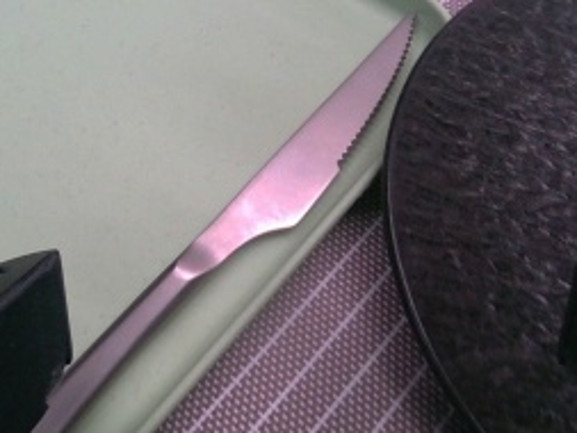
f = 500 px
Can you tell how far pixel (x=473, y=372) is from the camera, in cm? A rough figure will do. 12 cm
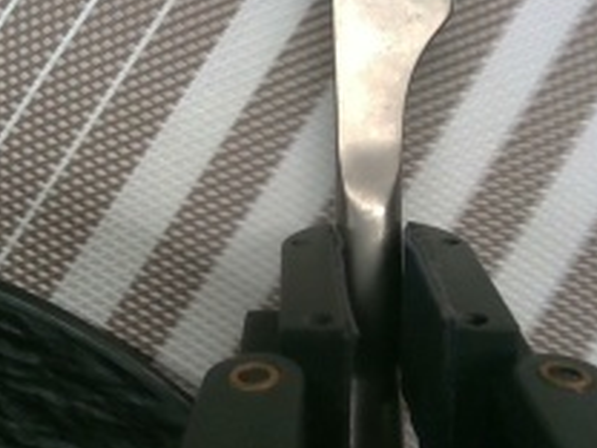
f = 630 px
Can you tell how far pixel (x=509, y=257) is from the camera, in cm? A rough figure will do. 12 cm
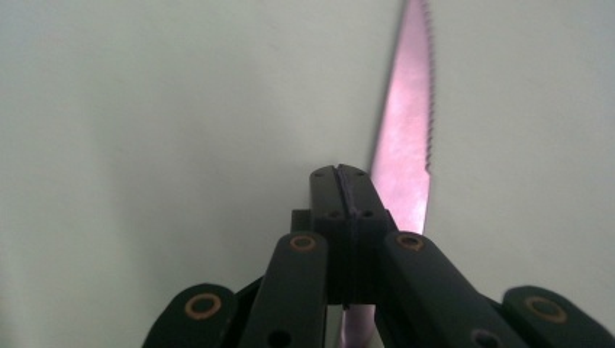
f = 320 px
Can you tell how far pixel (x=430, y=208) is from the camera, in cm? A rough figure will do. 11 cm
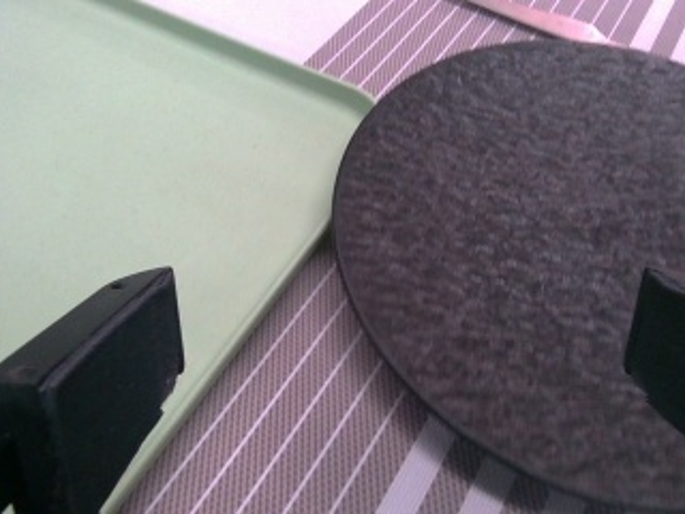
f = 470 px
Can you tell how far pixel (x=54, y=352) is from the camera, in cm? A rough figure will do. 6 cm
